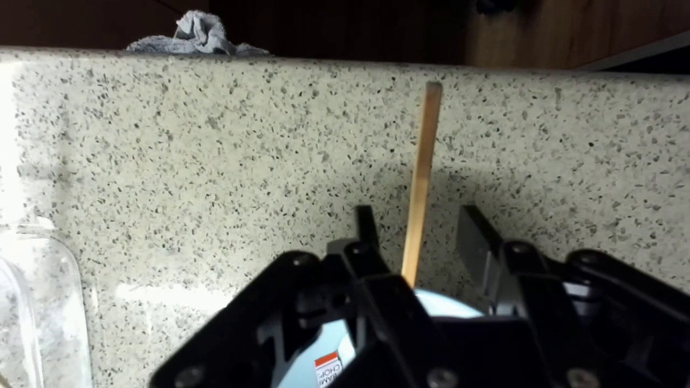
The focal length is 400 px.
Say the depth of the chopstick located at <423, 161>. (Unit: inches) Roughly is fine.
Approximately 6 inches
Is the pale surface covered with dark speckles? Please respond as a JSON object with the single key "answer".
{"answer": "yes"}
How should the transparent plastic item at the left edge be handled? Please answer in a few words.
Gently, without squeezing hard.
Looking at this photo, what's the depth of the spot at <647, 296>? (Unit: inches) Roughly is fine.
Approximately 4 inches
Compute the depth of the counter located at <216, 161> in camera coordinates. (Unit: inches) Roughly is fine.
Approximately 11 inches
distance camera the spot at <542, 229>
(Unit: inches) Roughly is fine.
Approximately 10 inches
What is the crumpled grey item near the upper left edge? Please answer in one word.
Cloth
